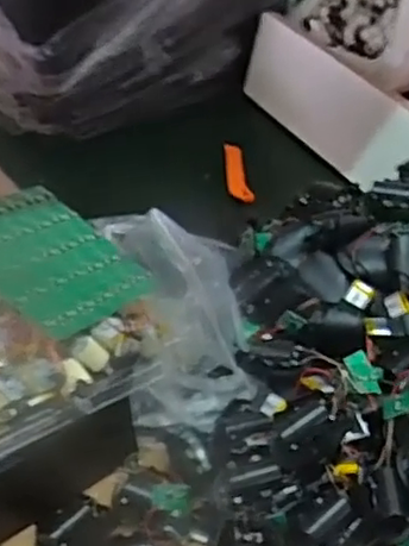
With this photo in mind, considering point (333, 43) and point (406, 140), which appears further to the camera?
point (333, 43)

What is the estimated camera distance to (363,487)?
519mm

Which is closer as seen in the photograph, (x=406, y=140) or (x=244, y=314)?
(x=244, y=314)

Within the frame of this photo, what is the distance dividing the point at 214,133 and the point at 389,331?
51.4cm

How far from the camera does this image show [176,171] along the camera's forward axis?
39.77 inches

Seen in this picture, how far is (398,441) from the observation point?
54.3 cm

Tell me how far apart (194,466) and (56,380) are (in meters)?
0.154

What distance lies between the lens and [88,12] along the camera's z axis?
0.980 m

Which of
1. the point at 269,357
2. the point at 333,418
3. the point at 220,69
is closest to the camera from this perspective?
the point at 333,418

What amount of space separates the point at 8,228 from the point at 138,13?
0.524 metres

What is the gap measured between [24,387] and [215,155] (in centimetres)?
58.8

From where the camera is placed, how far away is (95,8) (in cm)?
98.0

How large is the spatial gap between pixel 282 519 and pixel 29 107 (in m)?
0.729

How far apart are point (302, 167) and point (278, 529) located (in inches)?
23.76

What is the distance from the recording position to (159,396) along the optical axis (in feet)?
2.025

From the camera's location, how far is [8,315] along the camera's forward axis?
1.686 ft

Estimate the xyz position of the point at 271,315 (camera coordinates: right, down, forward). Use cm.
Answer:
(6.1, 3.9, 68.5)

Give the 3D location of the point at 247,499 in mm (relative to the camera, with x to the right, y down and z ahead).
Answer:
(30, 159, 528)

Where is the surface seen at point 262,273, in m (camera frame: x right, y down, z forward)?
(0.053, 0.001, 0.699)

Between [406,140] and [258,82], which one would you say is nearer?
[406,140]

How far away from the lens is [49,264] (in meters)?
0.546

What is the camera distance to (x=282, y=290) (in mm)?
684

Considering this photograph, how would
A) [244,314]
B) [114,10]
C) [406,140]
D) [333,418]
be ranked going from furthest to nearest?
[114,10] > [406,140] > [244,314] > [333,418]
